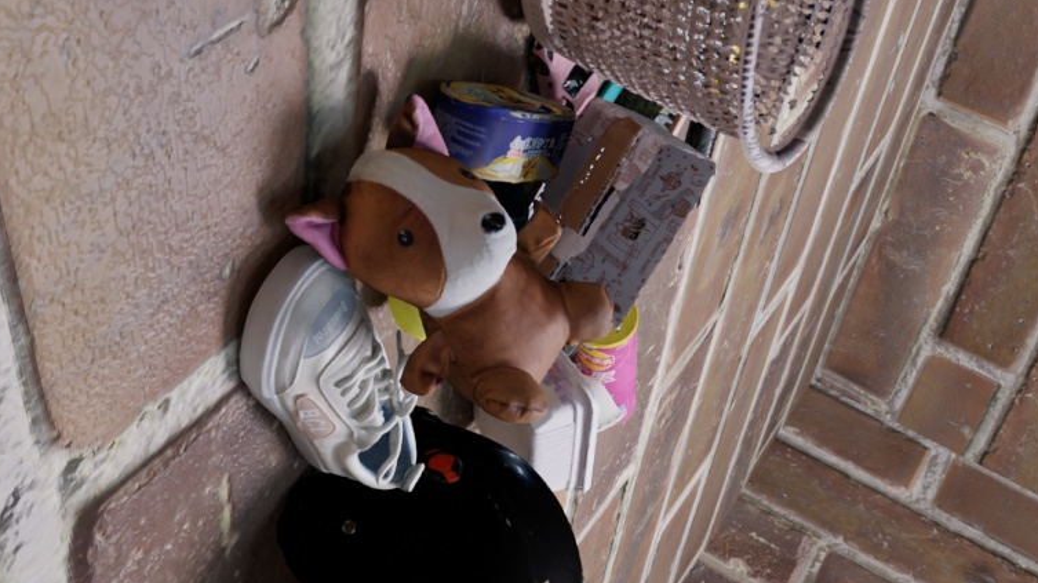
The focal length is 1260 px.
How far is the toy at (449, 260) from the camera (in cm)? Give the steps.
Edge pixels: (329, 197), (541, 418)
Actual size across the line of sight ≈ 18.6 cm
Size in pixels = sqrt((541 - 329)^2 + (418 - 197)^2) = 306 px
Distance = focal length * actual size / size in pixels = 1260 * 18.6 / 306 = 76.6 cm
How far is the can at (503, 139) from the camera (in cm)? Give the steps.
Edge pixels: (435, 121), (575, 121)
Actual size across the line of sight ≈ 9.6 cm
Size in pixels = 575 - 435 = 140 px
Distance = focal length * actual size / size in pixels = 1260 * 9.6 / 140 = 86.4 cm
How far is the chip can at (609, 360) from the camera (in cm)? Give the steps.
Edge pixels: (630, 309), (626, 419)
Actual size across the line of sight ≈ 12.1 cm
Size in pixels = sqrt((630 - 626)^2 + (419 - 309)^2) = 110 px
Distance = focal length * actual size / size in pixels = 1260 * 12.1 / 110 = 138.6 cm
